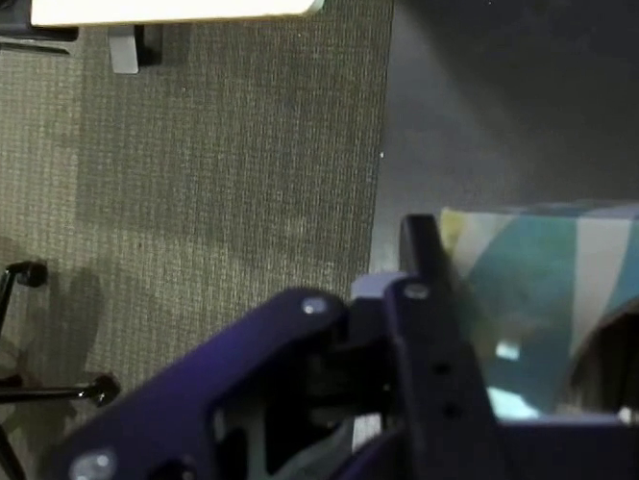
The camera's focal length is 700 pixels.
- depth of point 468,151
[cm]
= 54.5
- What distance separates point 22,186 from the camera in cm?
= 187.3
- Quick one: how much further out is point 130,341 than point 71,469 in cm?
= 164.2
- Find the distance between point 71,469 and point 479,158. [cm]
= 48.6
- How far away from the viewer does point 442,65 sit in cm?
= 54.8
